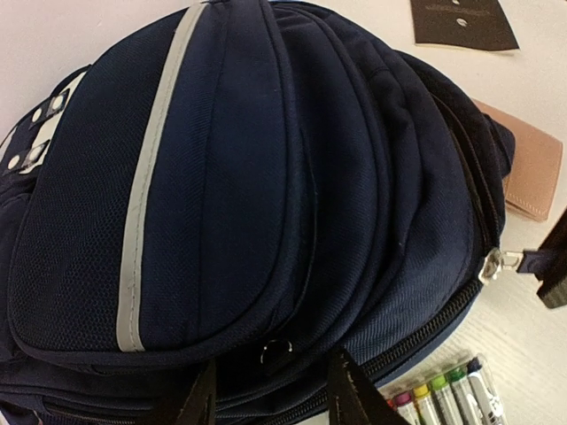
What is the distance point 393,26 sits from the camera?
266 millimetres

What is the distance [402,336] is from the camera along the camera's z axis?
0.10m

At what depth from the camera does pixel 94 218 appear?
99 millimetres

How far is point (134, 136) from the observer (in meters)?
0.11

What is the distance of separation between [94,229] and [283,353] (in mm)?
80

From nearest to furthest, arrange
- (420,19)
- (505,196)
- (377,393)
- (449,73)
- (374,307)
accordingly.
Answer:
(377,393)
(374,307)
(505,196)
(449,73)
(420,19)

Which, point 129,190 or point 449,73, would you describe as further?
point 449,73

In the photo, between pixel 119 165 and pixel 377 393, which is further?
pixel 119 165

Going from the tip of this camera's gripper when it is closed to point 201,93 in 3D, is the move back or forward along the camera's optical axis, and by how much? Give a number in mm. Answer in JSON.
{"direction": "forward", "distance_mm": 21}

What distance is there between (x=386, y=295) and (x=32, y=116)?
0.34 m

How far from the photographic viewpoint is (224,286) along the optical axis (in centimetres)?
8.9

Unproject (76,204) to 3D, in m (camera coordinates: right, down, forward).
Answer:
(-0.082, -0.001, 0.105)

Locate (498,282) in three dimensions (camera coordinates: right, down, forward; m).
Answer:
(0.149, 0.050, 0.160)

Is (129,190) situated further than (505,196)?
No

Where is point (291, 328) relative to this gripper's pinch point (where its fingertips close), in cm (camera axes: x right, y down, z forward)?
(0.5, -1.3, -0.1)

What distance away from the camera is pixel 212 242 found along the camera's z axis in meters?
0.10

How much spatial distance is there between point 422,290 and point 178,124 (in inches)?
4.17

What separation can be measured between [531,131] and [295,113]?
0.648 feet

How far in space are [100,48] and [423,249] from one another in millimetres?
469

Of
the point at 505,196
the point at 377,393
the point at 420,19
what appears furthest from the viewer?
the point at 420,19

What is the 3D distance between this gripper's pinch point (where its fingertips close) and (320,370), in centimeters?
1.7

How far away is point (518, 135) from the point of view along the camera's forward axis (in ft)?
0.56

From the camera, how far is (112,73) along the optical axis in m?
0.14

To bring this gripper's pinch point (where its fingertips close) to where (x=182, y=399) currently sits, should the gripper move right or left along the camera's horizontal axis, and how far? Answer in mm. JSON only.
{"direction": "left", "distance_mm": 24}

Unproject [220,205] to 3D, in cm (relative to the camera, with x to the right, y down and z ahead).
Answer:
(-1.8, 0.0, 9.9)

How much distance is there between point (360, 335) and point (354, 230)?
0.04m

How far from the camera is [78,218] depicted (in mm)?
102
